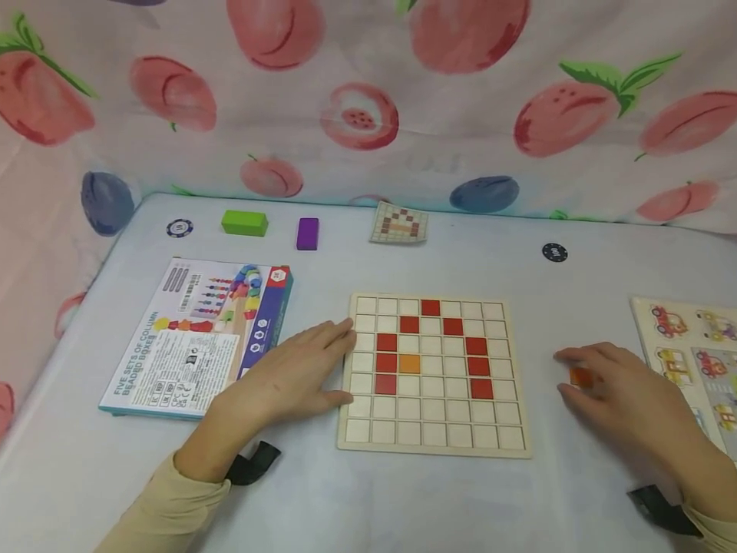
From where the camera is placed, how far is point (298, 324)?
0.498 metres

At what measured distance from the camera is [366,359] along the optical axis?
0.471m

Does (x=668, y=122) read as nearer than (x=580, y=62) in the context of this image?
No

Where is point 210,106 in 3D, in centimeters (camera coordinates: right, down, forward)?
(-18.9, -22.5, 44.6)

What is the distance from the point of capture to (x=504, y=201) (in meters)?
0.577

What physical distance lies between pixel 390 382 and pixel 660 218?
525 millimetres

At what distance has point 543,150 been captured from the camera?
1.541 feet

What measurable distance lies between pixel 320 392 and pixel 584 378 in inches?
13.03

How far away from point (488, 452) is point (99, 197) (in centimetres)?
63.6

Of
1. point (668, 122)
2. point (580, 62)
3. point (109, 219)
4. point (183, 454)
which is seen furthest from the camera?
point (109, 219)

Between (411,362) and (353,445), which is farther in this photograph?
(411,362)

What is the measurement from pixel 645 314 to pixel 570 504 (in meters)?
0.299

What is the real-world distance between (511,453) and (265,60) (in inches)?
21.26

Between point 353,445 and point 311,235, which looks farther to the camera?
point 311,235

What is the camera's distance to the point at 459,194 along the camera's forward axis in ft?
1.868

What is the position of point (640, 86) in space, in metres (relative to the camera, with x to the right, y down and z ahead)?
(0.276, -0.214, 0.369)

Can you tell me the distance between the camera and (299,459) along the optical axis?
0.409 meters

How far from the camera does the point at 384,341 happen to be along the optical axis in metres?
0.485

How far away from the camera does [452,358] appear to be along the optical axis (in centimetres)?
47.4

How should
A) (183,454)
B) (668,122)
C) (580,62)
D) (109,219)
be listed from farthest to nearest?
(109,219)
(668,122)
(580,62)
(183,454)

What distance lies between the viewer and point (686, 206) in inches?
21.94

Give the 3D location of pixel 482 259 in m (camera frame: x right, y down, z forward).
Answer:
(0.177, -0.030, 0.570)

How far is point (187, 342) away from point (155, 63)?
0.351 metres
